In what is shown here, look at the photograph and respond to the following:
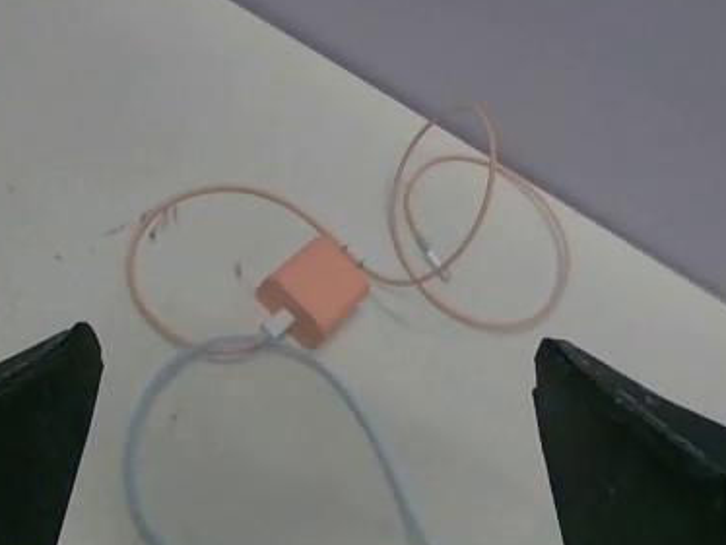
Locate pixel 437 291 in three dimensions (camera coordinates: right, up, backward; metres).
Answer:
(0.044, -0.011, -0.453)

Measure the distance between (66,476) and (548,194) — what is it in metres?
0.45

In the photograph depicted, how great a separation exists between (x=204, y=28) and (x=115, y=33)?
56mm

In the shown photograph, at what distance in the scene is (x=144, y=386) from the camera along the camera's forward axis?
35.1 centimetres

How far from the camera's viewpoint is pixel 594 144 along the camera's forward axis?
1.626 feet

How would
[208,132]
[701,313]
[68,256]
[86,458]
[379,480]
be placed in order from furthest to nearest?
[701,313]
[208,132]
[379,480]
[68,256]
[86,458]

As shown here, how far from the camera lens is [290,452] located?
0.37 metres

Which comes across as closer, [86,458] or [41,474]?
[41,474]

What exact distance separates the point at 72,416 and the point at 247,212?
287mm

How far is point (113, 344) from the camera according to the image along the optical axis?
0.35m

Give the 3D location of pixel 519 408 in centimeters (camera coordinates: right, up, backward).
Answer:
(9.0, -7.9, -44.4)

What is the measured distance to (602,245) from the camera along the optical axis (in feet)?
1.76

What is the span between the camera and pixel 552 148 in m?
0.51

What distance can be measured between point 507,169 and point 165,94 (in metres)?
0.23

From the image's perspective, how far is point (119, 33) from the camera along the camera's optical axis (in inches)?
16.83

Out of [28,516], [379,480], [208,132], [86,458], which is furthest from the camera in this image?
[208,132]

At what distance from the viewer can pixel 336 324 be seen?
0.39 m

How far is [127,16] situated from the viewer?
43.5 cm

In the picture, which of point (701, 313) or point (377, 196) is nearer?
point (377, 196)

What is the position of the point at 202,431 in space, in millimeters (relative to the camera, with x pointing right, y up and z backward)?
(-75, -75, -355)

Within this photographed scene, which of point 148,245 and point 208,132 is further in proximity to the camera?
point 208,132

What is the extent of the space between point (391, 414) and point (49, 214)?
0.658 ft

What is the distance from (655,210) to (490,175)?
0.397 feet
